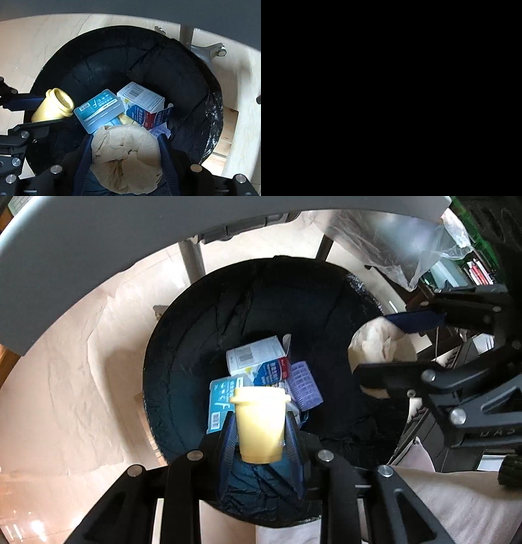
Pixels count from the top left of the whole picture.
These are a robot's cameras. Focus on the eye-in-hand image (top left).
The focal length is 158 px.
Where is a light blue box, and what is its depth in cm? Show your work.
Pixel: (98, 110)
Opposite edges: (81, 123), (119, 97)
Span in the image = √((119 - 81)² + (123 - 97)²) = 46 px
Actual span ≈ 8.1 cm
Distance = focal length · actual span / span in the image = 158 · 8.1 / 46 = 27.8 cm
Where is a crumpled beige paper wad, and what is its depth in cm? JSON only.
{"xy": [126, 157], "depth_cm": 10.2}
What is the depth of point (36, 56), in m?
1.076
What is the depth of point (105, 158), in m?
0.103
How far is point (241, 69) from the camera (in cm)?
78.0
